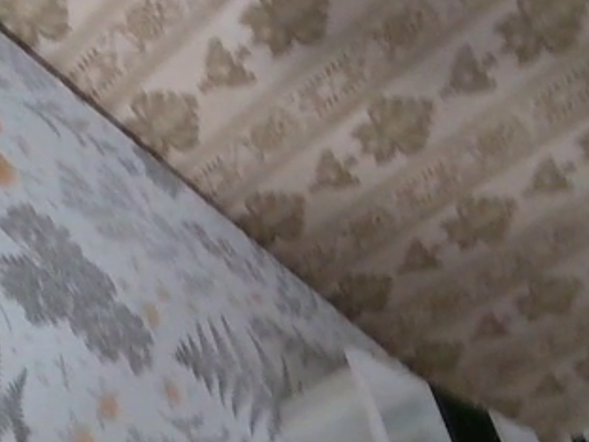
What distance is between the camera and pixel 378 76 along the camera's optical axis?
61.9 cm

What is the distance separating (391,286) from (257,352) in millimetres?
229

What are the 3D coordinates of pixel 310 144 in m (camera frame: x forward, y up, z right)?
(0.650, 0.064, 0.012)

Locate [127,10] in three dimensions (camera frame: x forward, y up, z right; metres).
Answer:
(0.556, 0.157, -0.126)

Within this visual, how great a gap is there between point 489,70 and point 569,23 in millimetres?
63

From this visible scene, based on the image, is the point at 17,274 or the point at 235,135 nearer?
the point at 17,274

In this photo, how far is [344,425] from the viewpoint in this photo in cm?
51.0

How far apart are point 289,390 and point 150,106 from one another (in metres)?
0.258

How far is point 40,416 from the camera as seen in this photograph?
35.7cm

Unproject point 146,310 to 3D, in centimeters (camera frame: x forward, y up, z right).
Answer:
(48.7, -6.0, -10.0)

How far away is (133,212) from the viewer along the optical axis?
21.42 inches

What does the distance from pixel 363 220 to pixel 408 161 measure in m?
0.071

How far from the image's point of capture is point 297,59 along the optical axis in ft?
1.966

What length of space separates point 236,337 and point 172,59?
0.731ft

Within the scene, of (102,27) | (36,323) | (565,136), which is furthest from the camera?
(565,136)

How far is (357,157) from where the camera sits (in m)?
0.665

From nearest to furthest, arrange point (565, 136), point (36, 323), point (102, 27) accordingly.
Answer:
point (36, 323) → point (102, 27) → point (565, 136)

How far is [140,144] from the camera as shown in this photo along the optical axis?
62.8 cm

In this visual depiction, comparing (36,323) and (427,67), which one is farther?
(427,67)

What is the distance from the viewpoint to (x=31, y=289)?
406 mm

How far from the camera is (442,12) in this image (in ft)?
1.941

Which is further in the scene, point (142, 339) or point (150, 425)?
point (142, 339)

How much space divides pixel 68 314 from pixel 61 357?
0.111ft
